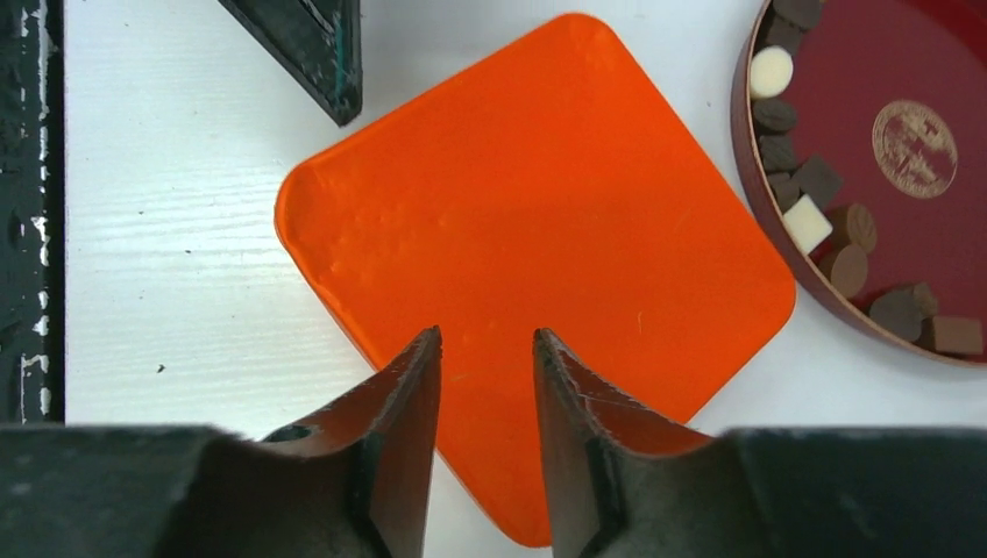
Starting at the orange lid at [525, 208] and applying the offset to the chocolate at [844, 262] twice, on which side of the chocolate at [844, 262] do you land, left or right?
Right
To keep a napkin apart from the chocolate at [844, 262], which side of the photo, right or left, should it be placed on?
Left
If the left and right halves of the photo were swapped, would the part of the red plate at [893, 55] end up in the left half?
Yes
